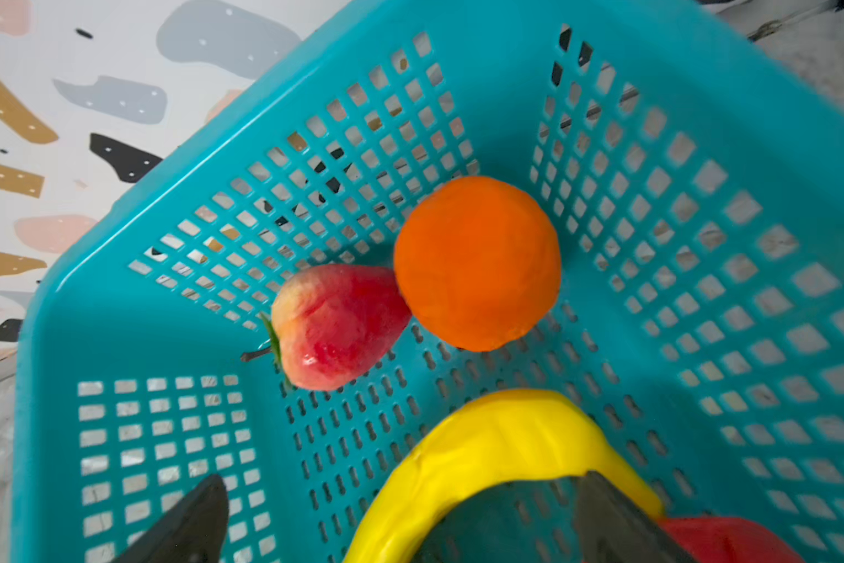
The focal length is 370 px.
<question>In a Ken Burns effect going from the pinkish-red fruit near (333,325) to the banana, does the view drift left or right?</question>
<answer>right</answer>
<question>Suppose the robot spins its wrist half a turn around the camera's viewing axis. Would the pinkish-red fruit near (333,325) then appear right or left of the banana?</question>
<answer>right</answer>
